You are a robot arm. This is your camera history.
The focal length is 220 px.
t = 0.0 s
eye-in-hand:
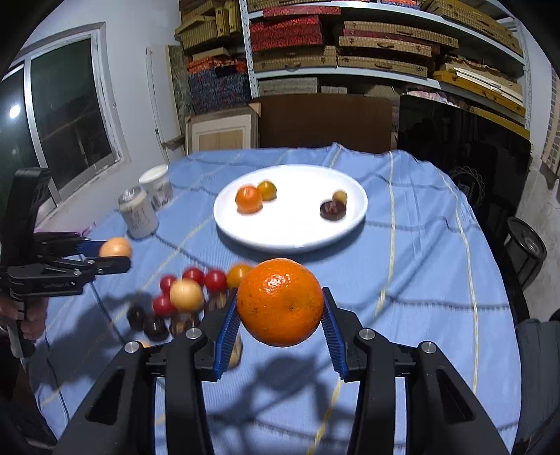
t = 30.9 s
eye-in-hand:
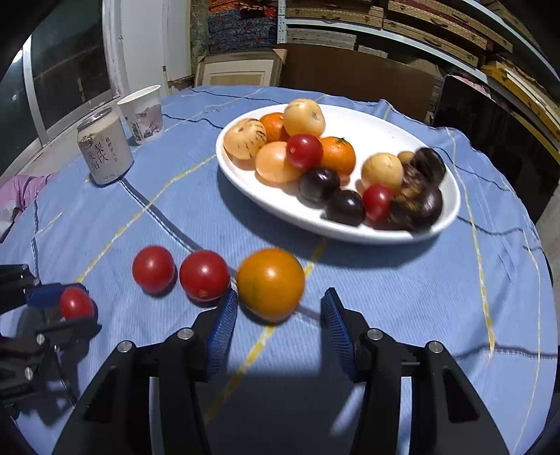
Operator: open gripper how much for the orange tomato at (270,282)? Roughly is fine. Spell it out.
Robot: four centimetres
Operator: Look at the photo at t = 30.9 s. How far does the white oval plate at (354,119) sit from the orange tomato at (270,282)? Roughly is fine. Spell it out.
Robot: twenty-eight centimetres
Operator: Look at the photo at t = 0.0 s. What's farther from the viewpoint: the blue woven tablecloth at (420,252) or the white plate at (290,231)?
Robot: the white plate
